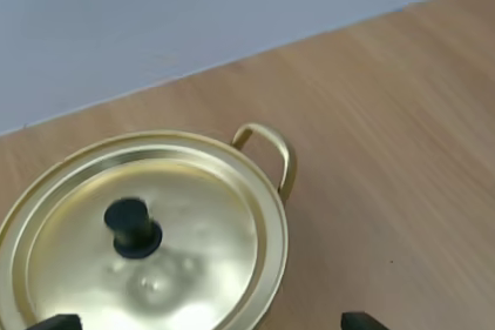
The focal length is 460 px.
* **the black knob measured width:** 22 mm
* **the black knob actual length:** 33 mm
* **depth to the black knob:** 232 mm
